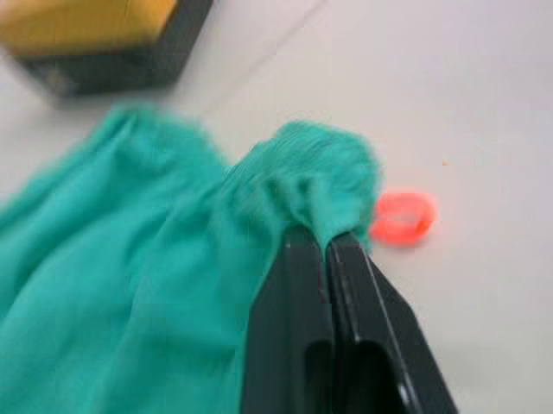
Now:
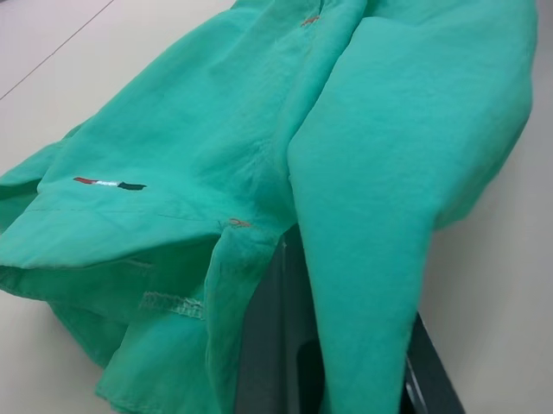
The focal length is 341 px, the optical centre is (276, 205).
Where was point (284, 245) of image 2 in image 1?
moved
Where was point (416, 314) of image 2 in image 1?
on the gripper
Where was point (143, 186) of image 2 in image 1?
out of view
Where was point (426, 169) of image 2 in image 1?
out of view
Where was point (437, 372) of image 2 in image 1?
on the gripper
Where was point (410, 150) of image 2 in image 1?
out of view
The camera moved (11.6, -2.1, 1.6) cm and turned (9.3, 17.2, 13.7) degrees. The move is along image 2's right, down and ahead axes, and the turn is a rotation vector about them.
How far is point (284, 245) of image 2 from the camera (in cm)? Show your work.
Same point in image 1: it moved, so can't triangulate
Depth by eye ≈ 6.8 cm
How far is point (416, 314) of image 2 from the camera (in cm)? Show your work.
Same point in image 1: it moves with the camera, so can't triangulate
Depth by eye ≈ 5.9 cm
